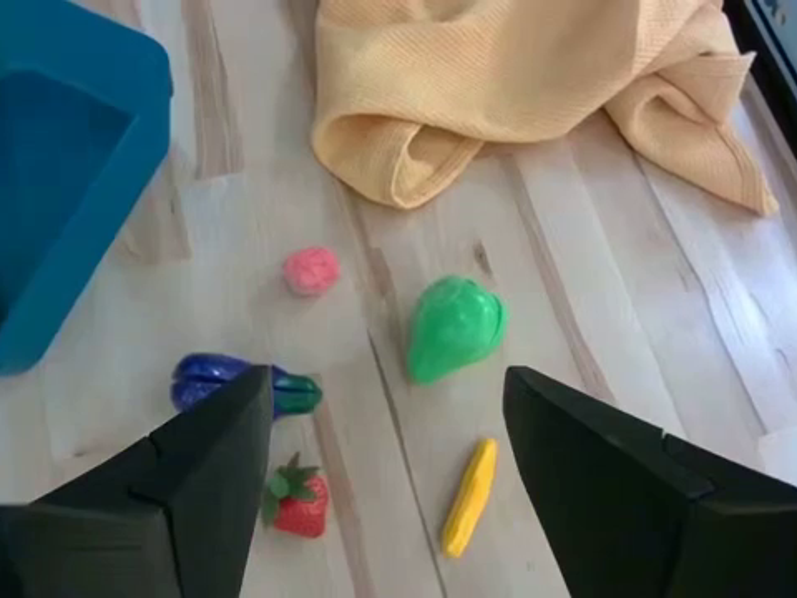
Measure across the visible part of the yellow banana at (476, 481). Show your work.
True size ≈ 6.7 cm
Edge pixels: (449, 556), (493, 438)
Size in the image = √((493 − 449)² + (556 − 438)²) = 126 px
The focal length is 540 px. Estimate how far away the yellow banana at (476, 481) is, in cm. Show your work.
Depth = focal length × true size / size in the image = 540 × 6.7 / 126 = 28.7 cm
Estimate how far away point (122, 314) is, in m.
0.29
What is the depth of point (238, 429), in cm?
7.9
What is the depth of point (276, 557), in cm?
27.3
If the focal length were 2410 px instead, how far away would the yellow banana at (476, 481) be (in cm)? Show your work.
Depth = focal length × true size / size in the image = 2410 × 6.7 / 126 = 128.2 cm
